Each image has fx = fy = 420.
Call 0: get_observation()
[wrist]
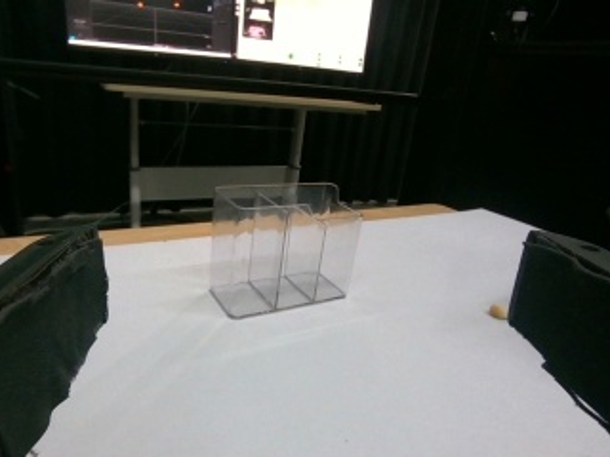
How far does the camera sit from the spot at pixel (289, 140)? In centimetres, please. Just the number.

233

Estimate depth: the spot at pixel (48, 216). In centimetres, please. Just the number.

200

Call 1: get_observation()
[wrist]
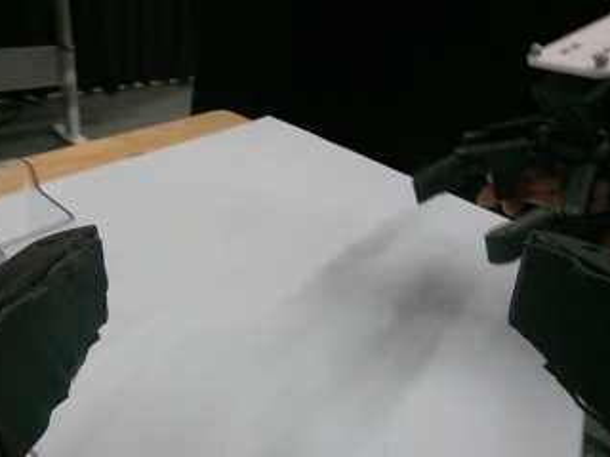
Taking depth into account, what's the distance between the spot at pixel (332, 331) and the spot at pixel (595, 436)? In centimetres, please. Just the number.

20

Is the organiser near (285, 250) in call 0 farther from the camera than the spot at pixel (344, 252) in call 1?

No

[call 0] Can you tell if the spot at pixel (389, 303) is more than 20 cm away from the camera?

Yes

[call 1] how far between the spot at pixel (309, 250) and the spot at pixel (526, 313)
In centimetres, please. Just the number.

33

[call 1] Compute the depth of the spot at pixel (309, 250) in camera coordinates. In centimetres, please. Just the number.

41

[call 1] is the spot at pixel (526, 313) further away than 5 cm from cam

Yes

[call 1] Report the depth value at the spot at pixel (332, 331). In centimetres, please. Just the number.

33

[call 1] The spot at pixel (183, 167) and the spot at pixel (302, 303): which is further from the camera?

spot at pixel (183, 167)

